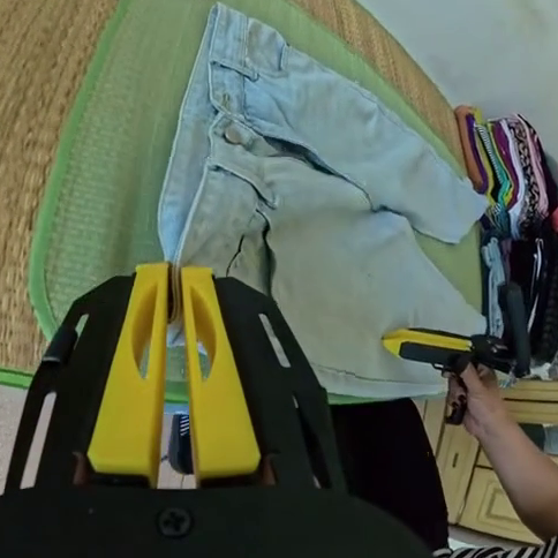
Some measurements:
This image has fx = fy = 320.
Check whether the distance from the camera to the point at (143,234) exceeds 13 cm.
Yes
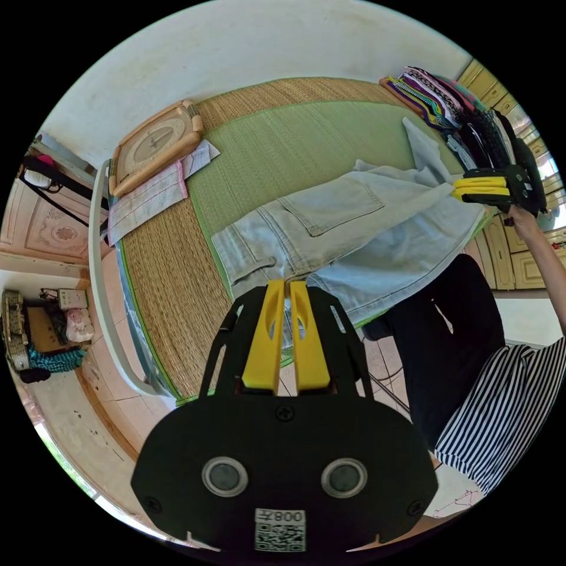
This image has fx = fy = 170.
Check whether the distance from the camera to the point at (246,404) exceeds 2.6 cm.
Yes
